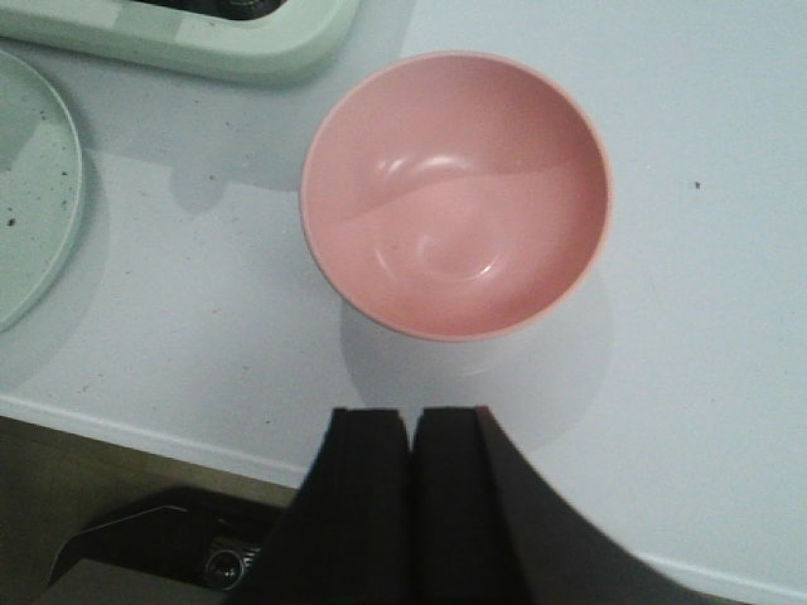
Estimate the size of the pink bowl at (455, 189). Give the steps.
Real span ≈ 13.5 cm
Edges: (349, 301), (560, 90)
Span in pixels = √((560 − 349)² + (301 − 90)²) = 298 px
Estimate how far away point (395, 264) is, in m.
0.309
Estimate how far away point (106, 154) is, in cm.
34.6
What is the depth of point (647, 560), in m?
0.280
